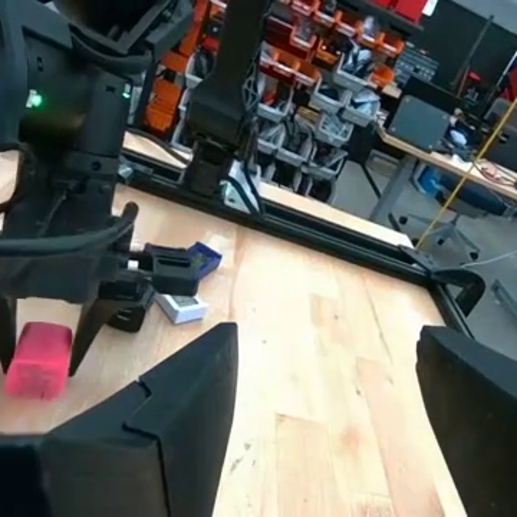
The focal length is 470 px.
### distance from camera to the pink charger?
29.5 centimeters

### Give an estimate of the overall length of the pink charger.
5.0 centimeters

